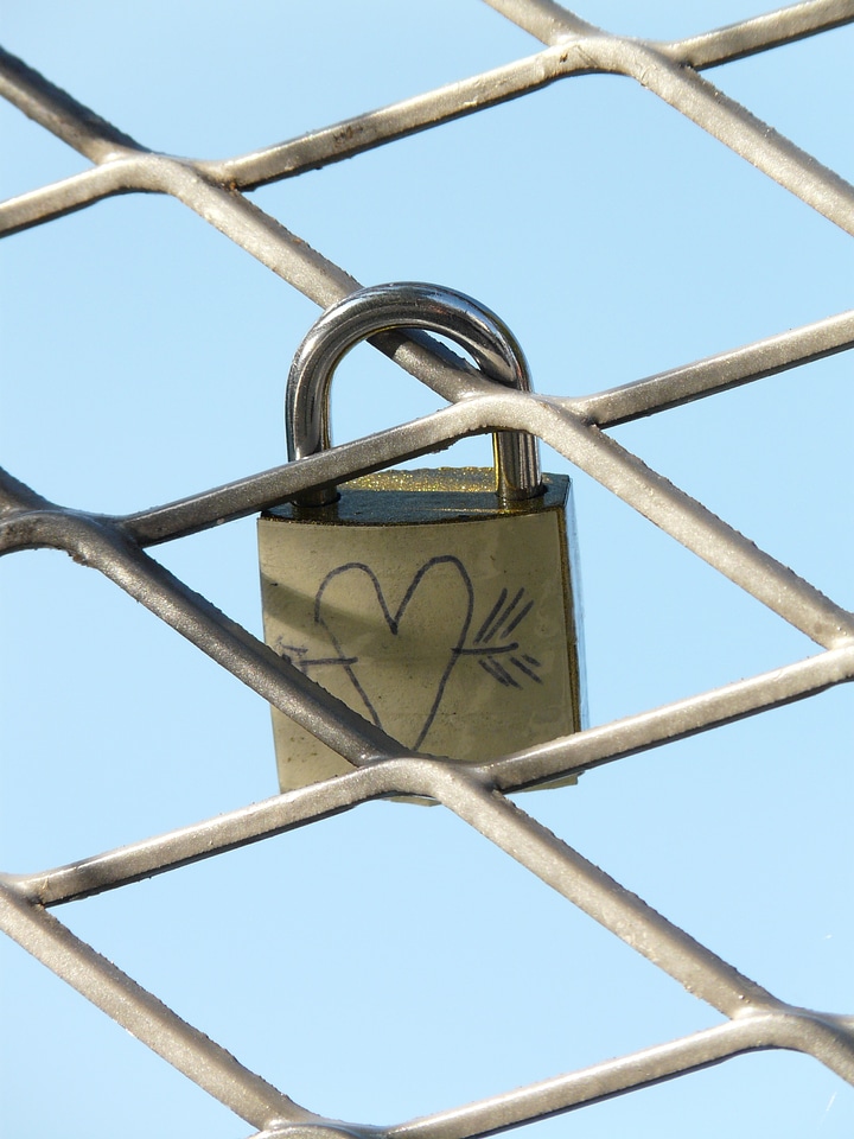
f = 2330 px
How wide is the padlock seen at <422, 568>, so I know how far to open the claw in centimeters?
4.1cm.
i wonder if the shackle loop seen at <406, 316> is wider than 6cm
No.
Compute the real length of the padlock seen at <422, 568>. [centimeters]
6.2cm.
